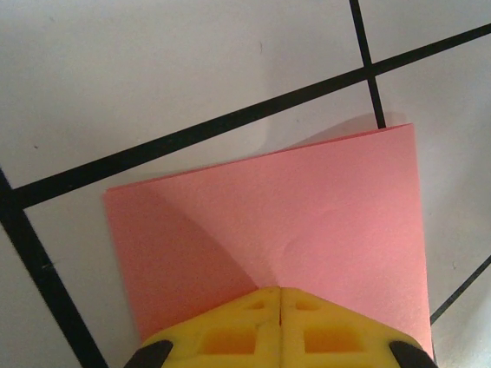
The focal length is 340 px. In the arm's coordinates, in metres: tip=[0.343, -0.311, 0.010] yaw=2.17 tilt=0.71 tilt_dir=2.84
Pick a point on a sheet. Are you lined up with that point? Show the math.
Sheet: at (326, 222)
Where the gripper would land if lowered vertically: (275, 303)
Gap right in the picture: about 0.016 m
Gap up in the picture: about 0.022 m
Picture right, in the arm's axes = (cos(yaw), sin(yaw)) = (cos(2.17), sin(2.17)) = (-0.564, 0.826)
Picture up, in the arm's axes = (-sin(yaw), cos(yaw)) = (-0.826, -0.564)
Move = gap right * picture right + gap up * picture up = 0.016 * (-0.564, 0.826) + 0.022 * (-0.826, -0.564) = (-0.027, 0.001) m
Target = tip + move = (0.343, -0.311) + (-0.027, 0.001) = (0.316, -0.310) m
Length of the move = sqrt((-0.027)^2 + 0.001^2) = 0.027 m
Lined up (within 0.02 m)? 0.027 >= 0.02, so no
